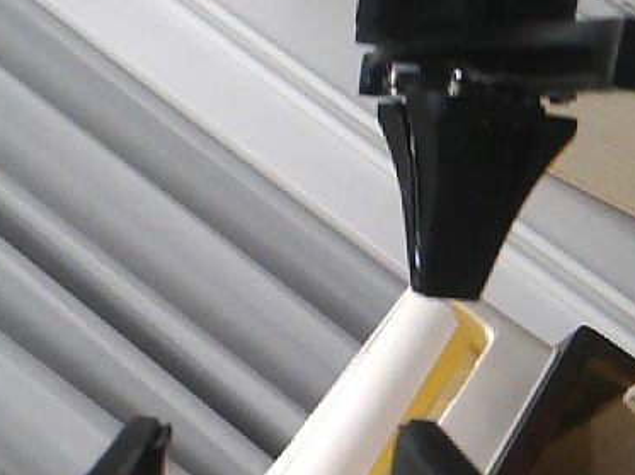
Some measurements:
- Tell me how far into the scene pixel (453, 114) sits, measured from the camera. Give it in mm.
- 260 mm
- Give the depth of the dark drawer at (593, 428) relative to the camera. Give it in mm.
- 393 mm
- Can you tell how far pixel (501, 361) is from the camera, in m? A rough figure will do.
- 0.37 m
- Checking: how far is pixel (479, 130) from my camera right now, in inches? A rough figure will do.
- 10 in
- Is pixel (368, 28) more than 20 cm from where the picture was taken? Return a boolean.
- true
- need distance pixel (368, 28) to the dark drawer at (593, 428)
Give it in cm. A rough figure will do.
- 23 cm
